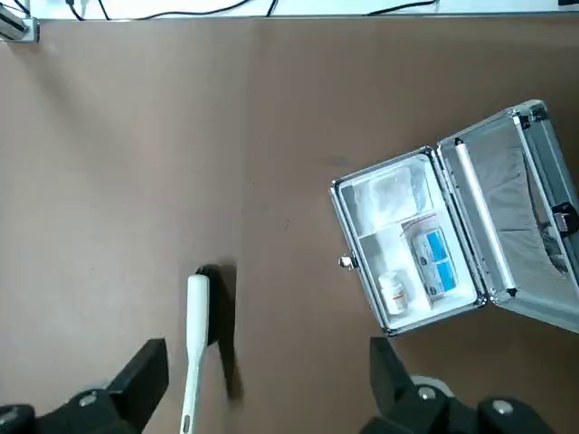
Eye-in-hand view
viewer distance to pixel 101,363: 677 mm.
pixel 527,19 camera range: 603 mm.
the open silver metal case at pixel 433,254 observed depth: 543 mm.
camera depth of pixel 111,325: 673 mm.
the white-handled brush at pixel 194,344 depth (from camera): 604 mm.
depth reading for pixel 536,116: 352 mm.
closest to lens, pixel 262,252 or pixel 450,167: Pixel 450,167.
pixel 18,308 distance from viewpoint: 685 mm.
